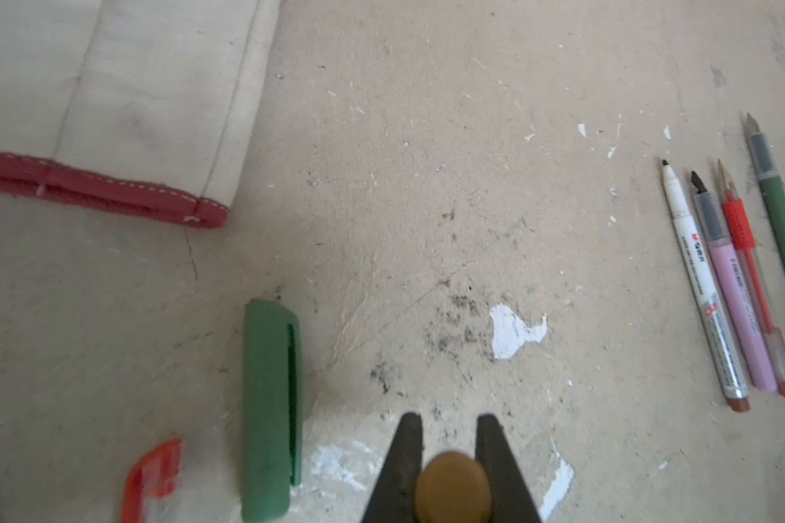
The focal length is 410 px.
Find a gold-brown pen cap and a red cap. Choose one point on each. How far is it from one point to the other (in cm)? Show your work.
Gold-brown pen cap: pixel (453, 498), depth: about 6.4 cm
Red cap: pixel (147, 498), depth: about 11.2 cm
Offset across the image: about 8.8 cm
Depth offset = 11.2 - 6.4 = 4.8 cm
Distance = sqrt(offset across the image^2 + depth offset^2) = sqrt(8.8^2 + 4.8^2) = 10.0 cm
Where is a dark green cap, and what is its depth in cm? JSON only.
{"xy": [268, 409], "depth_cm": 12.2}
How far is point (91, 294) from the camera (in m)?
0.118
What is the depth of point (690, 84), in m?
0.280
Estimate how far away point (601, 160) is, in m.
0.224
